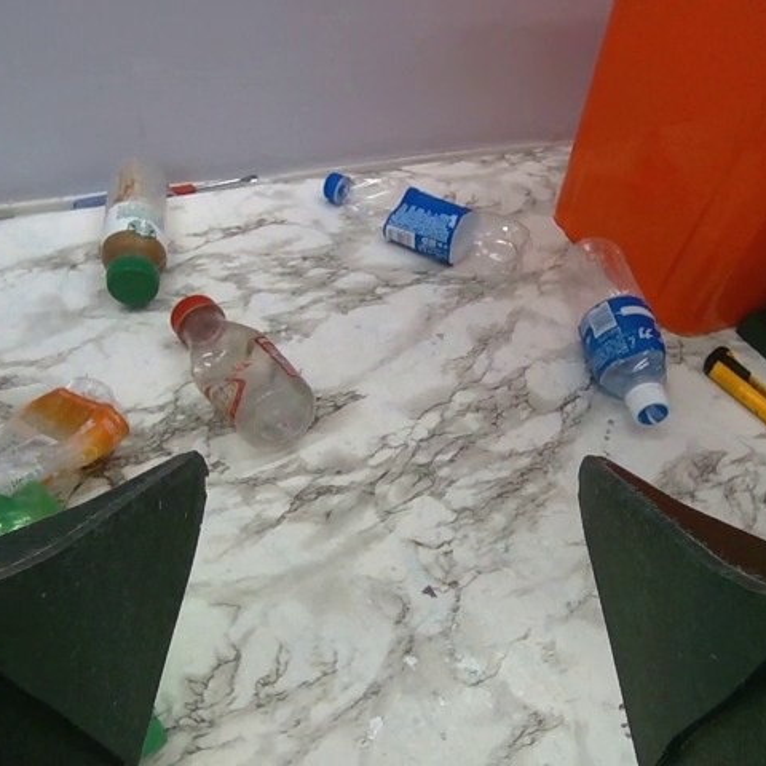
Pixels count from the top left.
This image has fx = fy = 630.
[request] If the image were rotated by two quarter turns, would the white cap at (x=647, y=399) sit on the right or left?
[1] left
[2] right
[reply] 1
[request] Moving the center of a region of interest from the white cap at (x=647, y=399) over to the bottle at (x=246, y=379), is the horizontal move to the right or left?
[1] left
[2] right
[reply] 1
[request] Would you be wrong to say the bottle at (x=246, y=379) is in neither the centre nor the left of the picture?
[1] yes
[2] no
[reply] 1
